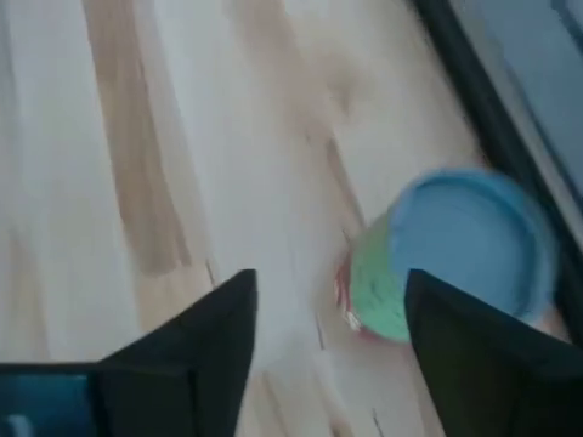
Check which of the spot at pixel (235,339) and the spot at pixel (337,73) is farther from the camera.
spot at pixel (337,73)
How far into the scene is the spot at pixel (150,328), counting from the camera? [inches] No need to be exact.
8
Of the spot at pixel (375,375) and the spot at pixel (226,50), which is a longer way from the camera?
spot at pixel (226,50)
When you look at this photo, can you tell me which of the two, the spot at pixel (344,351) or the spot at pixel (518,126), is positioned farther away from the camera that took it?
spot at pixel (518,126)
